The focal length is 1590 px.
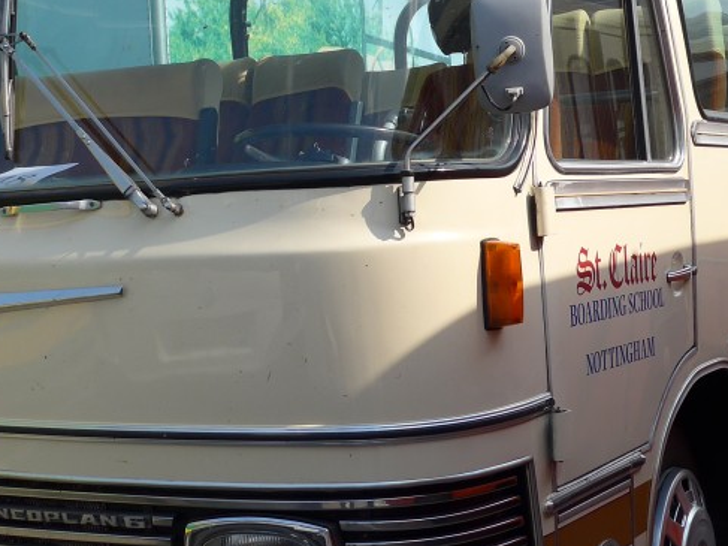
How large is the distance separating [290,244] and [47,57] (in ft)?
2.85

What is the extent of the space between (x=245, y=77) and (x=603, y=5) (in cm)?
120

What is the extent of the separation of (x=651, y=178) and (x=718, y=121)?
2.50ft

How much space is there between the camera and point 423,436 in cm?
334

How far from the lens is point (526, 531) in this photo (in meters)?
3.58

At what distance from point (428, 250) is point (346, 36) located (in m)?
0.56

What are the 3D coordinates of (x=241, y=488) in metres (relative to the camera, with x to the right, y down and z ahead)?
(-0.26, 0.45, 3.36)

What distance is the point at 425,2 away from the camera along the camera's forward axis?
3565 millimetres

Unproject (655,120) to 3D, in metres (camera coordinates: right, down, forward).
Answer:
(0.83, -0.44, 4.59)

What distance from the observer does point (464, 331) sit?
11.2ft

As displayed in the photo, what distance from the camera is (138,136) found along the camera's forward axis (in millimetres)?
3615

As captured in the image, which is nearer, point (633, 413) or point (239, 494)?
point (239, 494)

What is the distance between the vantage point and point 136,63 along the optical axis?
373 cm

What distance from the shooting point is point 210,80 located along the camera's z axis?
366 cm

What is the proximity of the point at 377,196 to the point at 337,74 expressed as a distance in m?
0.36

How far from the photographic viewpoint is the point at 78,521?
11.7 ft

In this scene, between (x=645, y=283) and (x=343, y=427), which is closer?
(x=343, y=427)

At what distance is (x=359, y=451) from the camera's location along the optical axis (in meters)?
3.31

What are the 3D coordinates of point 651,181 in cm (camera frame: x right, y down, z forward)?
(79, -25, 442)

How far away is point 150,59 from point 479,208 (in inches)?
34.2
